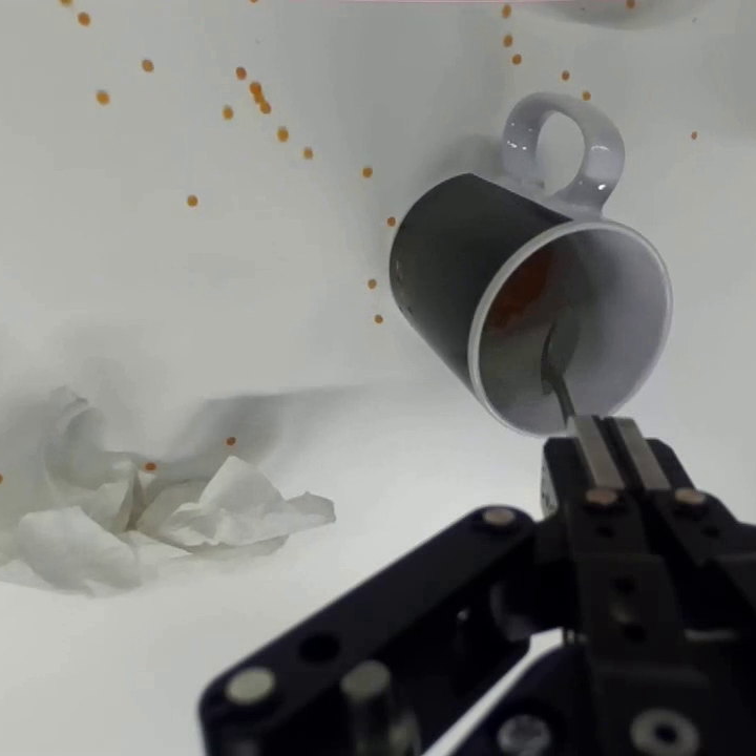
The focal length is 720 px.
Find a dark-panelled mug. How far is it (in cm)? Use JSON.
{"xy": [512, 260], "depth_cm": 24.4}
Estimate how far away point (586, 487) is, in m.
0.133
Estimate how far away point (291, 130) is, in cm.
29.3
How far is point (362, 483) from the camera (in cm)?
38.3
